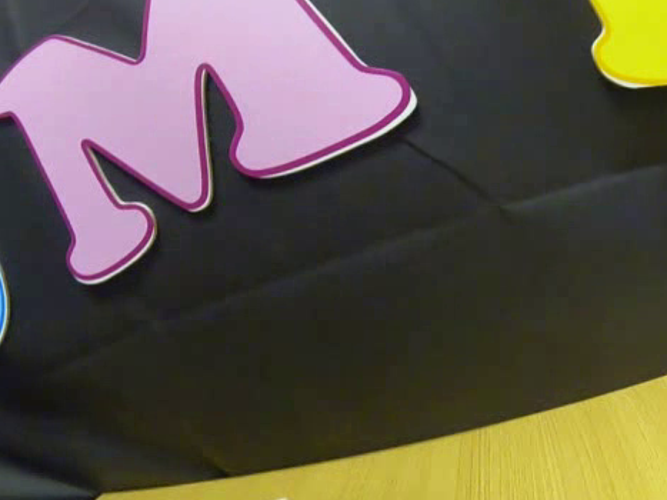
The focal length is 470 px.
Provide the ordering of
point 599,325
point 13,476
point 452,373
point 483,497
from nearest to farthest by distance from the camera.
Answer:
point 483,497 → point 599,325 → point 452,373 → point 13,476

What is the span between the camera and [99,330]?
446mm

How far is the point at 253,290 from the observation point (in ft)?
1.313

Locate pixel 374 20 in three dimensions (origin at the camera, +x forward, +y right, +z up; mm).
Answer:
(319, 33, 208)

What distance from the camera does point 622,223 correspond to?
320 mm

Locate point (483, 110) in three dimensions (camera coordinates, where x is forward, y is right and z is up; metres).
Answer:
(0.323, 0.110, 0.125)

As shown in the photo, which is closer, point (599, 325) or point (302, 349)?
point (599, 325)

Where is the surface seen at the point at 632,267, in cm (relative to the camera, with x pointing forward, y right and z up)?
(32.8, 24.7, 0.0)

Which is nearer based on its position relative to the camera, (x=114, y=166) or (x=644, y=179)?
(x=644, y=179)

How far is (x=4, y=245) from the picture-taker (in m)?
0.432

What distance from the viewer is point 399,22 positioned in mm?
316

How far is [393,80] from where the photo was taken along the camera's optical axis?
1.079 ft

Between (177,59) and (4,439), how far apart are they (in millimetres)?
695

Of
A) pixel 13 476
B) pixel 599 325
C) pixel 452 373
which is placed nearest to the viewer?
pixel 599 325

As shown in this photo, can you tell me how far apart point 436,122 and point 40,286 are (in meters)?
0.437

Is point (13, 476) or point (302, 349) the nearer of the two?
point (302, 349)

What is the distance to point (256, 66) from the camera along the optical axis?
13.48 inches

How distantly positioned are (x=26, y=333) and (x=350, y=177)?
435mm

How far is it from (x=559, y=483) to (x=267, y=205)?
0.338m

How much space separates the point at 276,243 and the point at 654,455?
357 mm

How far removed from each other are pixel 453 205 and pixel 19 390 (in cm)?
60.7

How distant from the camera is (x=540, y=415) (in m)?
0.381

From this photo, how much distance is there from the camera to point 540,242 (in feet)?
1.117
